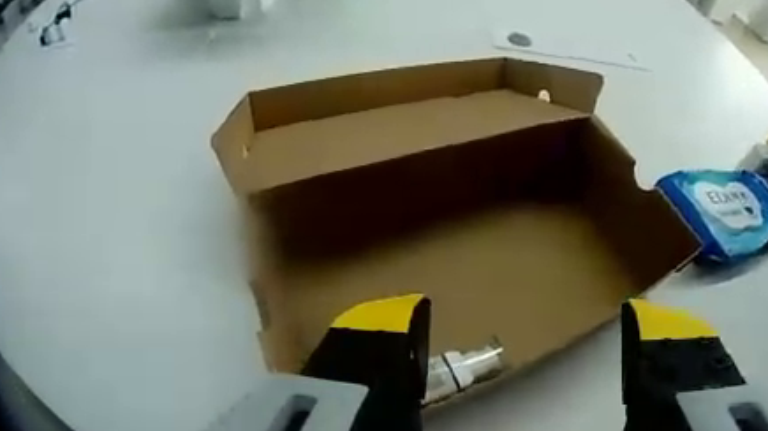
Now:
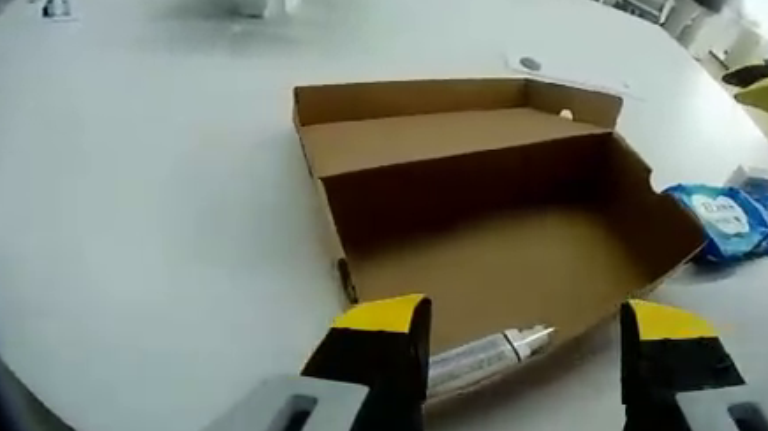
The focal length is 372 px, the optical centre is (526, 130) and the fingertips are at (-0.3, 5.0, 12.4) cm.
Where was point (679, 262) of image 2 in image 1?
[674, 267]
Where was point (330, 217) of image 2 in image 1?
[255, 235]
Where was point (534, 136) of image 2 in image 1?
[502, 126]
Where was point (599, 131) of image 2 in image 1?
[575, 116]
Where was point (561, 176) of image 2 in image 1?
[536, 168]
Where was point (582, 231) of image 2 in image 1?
[564, 231]
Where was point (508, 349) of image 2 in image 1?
[445, 372]
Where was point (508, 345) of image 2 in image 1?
[445, 368]
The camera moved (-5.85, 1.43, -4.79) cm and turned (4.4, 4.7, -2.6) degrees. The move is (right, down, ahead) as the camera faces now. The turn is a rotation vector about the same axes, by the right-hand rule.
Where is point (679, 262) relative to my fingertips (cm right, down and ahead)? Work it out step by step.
Match in image 1: (674, 267)
Lens distortion: too large to triangulate
Estimated depth ≈ 32.5 cm
Right of the camera ≈ 14.9 cm
Down from the camera ≈ 12.9 cm
From the fingertips = (right, down, depth) - fingertips = (14.9, 12.9, 32.5) - (-0.3, 5.0, 12.4) = (15.2, 7.9, 20.1) cm
Would the fingertips close on that exact spot? no
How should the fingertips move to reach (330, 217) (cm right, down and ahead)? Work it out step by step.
Match in image 1: (255, 235)
Lens distortion: too large to triangulate
Estimated depth ≈ 19.3 cm
Right of the camera ≈ -11.5 cm
Down from the camera ≈ 5.1 cm
From the fingertips = (right, down, depth) - fingertips = (-11.5, 5.1, 19.3) - (-0.3, 5.0, 12.4) = (-11.2, 0.1, 6.9) cm
Would the fingertips close on that exact spot? no
